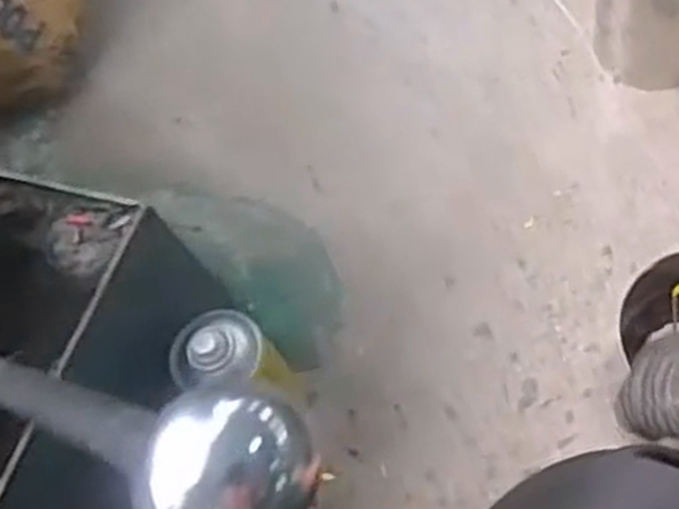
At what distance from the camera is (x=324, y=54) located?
1.005 metres

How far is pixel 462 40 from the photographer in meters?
0.989

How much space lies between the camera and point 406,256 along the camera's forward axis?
905 millimetres

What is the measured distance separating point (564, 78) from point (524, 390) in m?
0.321

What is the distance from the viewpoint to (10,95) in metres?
0.998

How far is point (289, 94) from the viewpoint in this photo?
993 millimetres

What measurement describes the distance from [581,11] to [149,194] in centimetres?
45.8

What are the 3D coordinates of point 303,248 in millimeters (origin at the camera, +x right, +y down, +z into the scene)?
(-28, -7, 928)

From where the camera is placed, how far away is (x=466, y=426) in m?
0.842

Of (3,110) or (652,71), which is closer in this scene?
(652,71)

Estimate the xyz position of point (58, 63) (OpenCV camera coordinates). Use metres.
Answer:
(-0.257, -0.185, 1.015)

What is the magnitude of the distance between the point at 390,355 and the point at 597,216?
0.745ft

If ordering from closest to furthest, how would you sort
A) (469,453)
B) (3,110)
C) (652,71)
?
(469,453)
(652,71)
(3,110)

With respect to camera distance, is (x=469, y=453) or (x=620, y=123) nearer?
(x=469, y=453)

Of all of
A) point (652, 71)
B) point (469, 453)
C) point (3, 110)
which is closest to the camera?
point (469, 453)

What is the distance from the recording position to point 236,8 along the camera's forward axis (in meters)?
1.050

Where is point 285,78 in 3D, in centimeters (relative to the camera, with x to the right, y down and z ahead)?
(-4.9, -17.6, 100.4)

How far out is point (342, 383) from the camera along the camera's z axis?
890mm

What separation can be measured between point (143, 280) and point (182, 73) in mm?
382

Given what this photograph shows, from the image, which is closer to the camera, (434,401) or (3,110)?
(434,401)

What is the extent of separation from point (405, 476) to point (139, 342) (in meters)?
0.260

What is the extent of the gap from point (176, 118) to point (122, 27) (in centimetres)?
12.9

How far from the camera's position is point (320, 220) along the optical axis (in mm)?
932
